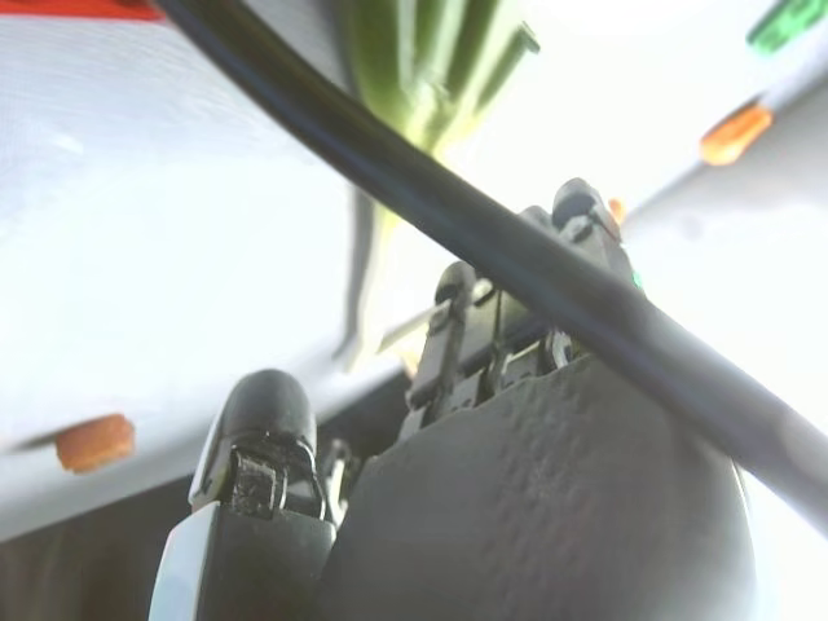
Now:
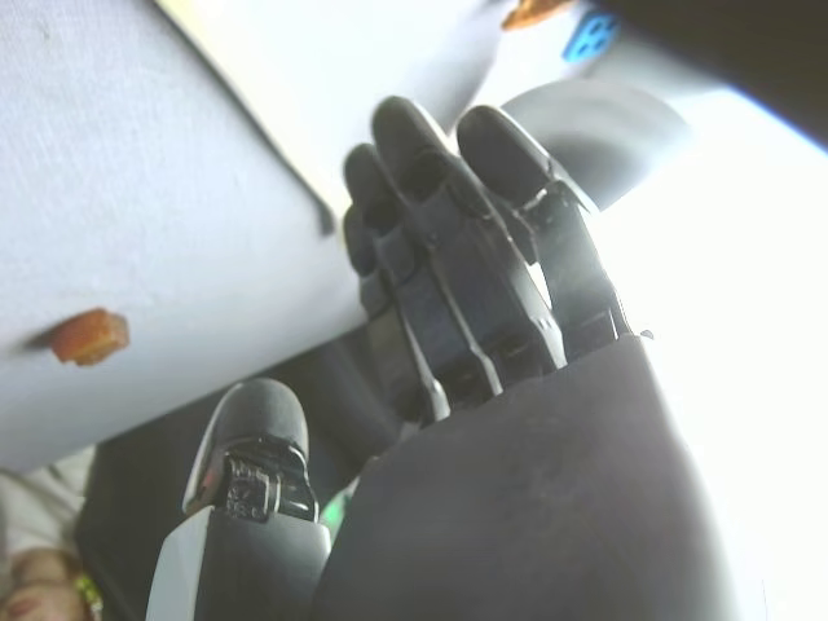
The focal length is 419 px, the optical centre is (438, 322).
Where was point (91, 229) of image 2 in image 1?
[180, 349]
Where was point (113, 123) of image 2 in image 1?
[270, 279]
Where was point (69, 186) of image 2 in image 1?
[199, 317]
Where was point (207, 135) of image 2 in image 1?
[319, 290]
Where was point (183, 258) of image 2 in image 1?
[220, 374]
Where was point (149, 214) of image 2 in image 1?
[231, 339]
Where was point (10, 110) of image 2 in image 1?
[217, 266]
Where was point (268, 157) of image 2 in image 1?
[343, 305]
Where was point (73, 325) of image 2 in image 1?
[88, 428]
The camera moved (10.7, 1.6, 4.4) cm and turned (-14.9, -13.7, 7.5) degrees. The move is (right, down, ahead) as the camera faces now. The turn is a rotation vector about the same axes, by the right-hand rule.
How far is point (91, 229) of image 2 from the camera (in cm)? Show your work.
Same point in image 1: (180, 349)
Lens distortion: small
Corrected for the turn = (180, 349) rotated by (14.9, 13.7, -7.5) degrees = (299, 266)
Disparity in x = 299 - 91 = 208 px
Pixels from centre = 299 - 438 = -139 px
Depth = (focal length * move right - pixels from centre * move ahead) / disparity = (419 * 10.7 - (-139) * 4.4) / 208 = (4483.3 - (-611.6)) / 208 = 5094.9 / 208 = 24.5 cm
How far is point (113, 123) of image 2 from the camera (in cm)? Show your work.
Same point in image 1: (270, 279)
Lens distortion: small
Corrected for the turn = (270, 279) rotated by (14.9, 13.7, -7.5) degrees = (361, 186)
Disparity in x = 361 - 113 = 248 px
Pixels from centre = 361 - 438 = -77 px
Depth = (focal length * move right - pixels from centre * move ahead) / disparity = (419 * 10.7 - (-77) * 4.4) / 248 = (4483.3 - (-338.8)) / 248 = 4822.1 / 248 = 19.4 cm
